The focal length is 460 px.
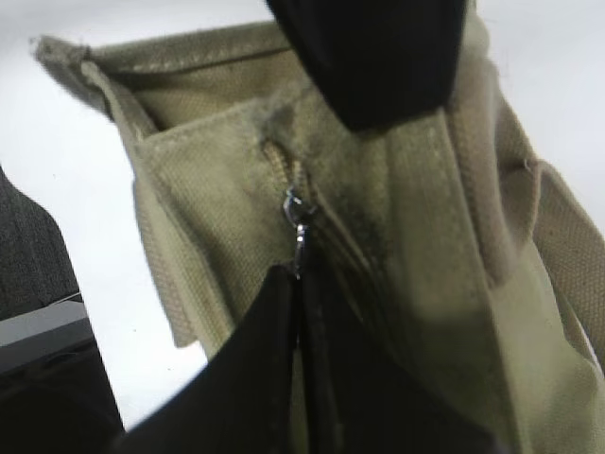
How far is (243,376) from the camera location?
7.3 centimetres

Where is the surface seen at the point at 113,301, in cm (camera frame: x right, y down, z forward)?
(-11.3, 5.4, 27.6)

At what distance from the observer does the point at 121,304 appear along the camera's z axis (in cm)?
27.6

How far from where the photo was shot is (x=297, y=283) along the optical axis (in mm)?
109

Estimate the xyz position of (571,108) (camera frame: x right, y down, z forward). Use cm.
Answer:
(15.6, -6.0, 27.4)

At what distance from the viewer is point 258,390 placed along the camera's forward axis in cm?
6.9

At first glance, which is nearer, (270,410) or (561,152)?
(270,410)

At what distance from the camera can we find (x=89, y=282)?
0.916ft

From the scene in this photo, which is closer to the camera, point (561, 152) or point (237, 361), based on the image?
point (237, 361)

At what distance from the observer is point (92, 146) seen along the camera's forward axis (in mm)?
292

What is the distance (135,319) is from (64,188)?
0.093 m

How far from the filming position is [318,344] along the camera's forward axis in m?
0.084

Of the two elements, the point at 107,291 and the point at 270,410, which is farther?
the point at 107,291

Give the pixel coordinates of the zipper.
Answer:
[301, 232]

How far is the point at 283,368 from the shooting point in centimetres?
7.7

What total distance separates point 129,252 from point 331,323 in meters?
0.221

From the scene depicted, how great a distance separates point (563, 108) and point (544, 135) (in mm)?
20
